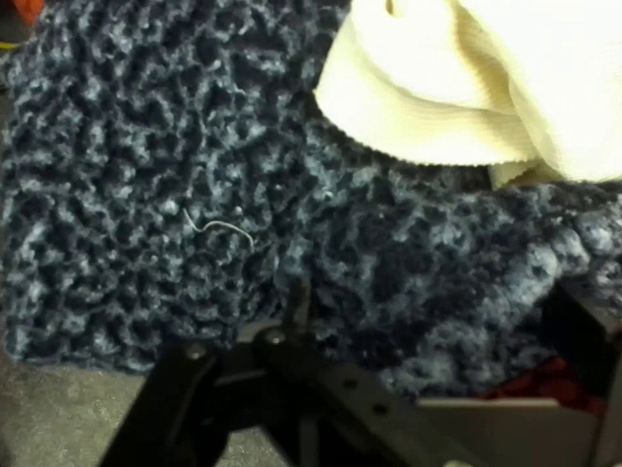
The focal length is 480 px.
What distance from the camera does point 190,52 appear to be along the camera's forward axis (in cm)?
17.7

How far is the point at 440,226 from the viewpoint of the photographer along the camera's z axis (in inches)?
5.85

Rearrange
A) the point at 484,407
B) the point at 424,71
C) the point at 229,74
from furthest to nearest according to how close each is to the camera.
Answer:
the point at 229,74 > the point at 424,71 > the point at 484,407

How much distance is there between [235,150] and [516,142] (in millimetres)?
102

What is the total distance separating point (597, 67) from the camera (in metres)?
0.14

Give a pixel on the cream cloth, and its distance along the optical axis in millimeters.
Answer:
(554, 85), 142 millimeters

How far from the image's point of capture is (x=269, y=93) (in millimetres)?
175

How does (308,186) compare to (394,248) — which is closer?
(394,248)

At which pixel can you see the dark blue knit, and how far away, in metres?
[133, 195], 0.188 metres

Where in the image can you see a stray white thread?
[219,224]

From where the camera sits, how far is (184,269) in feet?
0.62

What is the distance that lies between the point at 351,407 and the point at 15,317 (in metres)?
0.16

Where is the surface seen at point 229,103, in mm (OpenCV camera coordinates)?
(-30, -48, 176)

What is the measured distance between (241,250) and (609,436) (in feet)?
0.45

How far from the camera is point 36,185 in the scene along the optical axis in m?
0.19

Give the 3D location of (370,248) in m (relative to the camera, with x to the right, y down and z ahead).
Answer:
(0.019, 0.005, 0.151)

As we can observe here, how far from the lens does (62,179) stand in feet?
0.62

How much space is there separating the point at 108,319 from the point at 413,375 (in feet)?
0.41

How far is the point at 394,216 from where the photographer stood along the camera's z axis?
0.506 ft

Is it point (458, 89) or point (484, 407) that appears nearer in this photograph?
point (484, 407)
